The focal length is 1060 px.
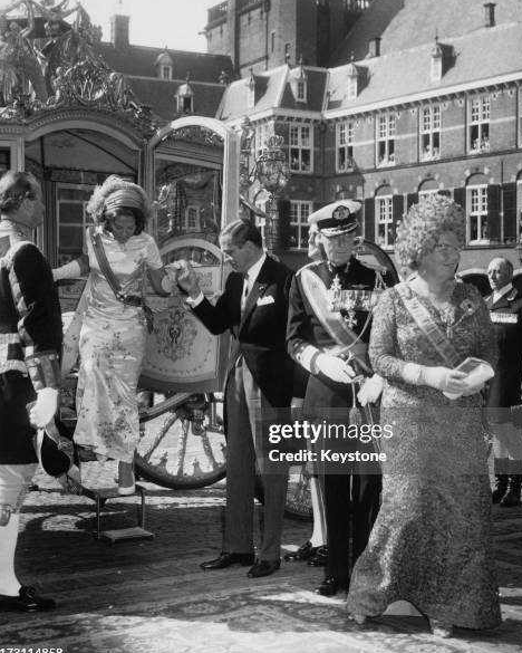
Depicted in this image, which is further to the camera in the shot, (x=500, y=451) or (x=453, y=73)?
(x=453, y=73)

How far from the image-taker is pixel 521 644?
13.6ft

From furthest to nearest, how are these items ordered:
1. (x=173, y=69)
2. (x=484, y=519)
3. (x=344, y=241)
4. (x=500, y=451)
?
(x=173, y=69) > (x=500, y=451) > (x=344, y=241) > (x=484, y=519)

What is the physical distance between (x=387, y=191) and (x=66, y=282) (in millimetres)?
35099

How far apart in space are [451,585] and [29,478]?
77.7 inches

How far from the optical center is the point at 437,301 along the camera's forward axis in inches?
171

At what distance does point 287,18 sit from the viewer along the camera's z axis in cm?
5029

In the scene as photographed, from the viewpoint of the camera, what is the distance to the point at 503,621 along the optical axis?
451cm

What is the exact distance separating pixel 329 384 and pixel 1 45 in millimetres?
4265

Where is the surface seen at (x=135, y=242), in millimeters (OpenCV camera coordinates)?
(-734, -489, 6173)

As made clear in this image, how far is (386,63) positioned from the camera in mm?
44404

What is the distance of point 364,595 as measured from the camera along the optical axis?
4.34 m

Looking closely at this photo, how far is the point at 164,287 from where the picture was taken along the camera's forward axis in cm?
620

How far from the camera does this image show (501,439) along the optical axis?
8.25 m

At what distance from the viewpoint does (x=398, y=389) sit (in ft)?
14.3

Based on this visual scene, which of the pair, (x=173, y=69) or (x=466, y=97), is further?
(x=173, y=69)

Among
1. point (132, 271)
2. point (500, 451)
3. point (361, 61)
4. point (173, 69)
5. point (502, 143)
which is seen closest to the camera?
point (132, 271)

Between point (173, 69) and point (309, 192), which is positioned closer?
point (309, 192)

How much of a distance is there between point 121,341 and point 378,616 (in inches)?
95.5

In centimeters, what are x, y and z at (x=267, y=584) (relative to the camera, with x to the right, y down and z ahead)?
(3, 125, 513)

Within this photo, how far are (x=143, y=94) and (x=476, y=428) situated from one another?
46410 millimetres

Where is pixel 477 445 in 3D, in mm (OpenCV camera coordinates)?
(887, 488, 4315)

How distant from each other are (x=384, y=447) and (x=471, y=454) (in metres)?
0.36
